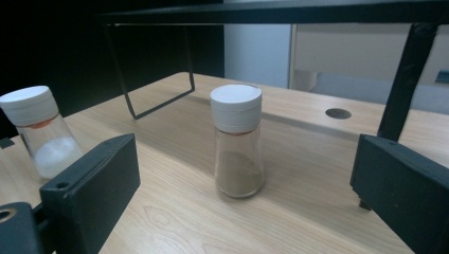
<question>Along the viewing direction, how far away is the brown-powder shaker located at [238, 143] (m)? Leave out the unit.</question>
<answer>0.296</answer>
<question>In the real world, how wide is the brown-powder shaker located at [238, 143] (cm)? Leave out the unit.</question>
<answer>5.8</answer>
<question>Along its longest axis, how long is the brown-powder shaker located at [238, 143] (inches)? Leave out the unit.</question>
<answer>6.3</answer>
